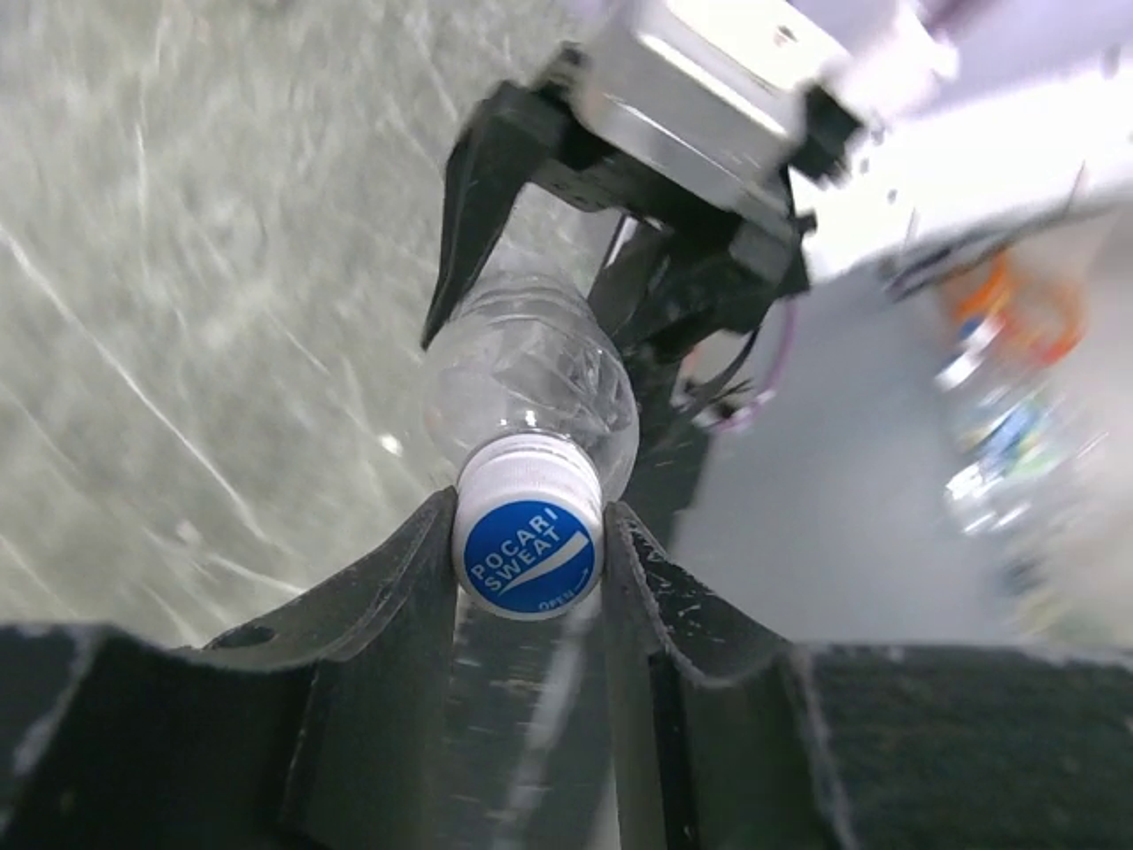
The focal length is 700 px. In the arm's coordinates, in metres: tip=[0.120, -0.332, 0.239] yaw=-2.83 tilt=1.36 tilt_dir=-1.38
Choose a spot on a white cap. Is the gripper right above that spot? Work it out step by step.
White cap: at (528, 505)
Going straight down, the gripper lands at: (536, 511)
Offset right in the picture ≈ -0.011 m
Offset up in the picture ≈ -0.006 m
Picture right, in the arm's axes = (cos(yaw), sin(yaw)) = (cos(-2.83), sin(-2.83)) = (-0.952, -0.307)
Picture up, in the arm's axes = (-sin(yaw), cos(yaw)) = (0.307, -0.952)
Move = offset right × picture right + offset up × picture up = -0.011 × (-0.952, -0.307) + (-0.006) × (0.307, -0.952) = (0.009, 0.009) m
Target = tip + move = (0.120, -0.332) + (0.009, 0.009) = (0.129, -0.323) m
Distance to move = √(0.009² + 0.009²) = 0.013 m
Lined up (within 0.02 m)? 0.013 < 0.02, so yes
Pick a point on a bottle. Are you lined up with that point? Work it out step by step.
Bottle: at (528, 397)
Going straight down, the gripper lands at: (536, 511)
Offset right in the picture ≈ 0.004 m
Offset up in the picture ≈ 0.035 m
Picture right, in the arm's axes = (cos(yaw), sin(yaw)) = (cos(-2.83), sin(-2.83)) = (-0.952, -0.307)
Picture up, in the arm's axes = (-sin(yaw), cos(yaw)) = (0.307, -0.952)
Move = offset right × picture right + offset up × picture up = 0.004 × (-0.952, -0.307) + 0.035 × (0.307, -0.952) = (0.007, -0.035) m
Target = tip + move = (0.120, -0.332) + (0.007, -0.035) = (0.127, -0.367) m
Distance to move = √(0.007² + (-0.035)²) = 0.036 m
Lined up (within 0.02 m)? 0.036 ≥ 0.02, so no
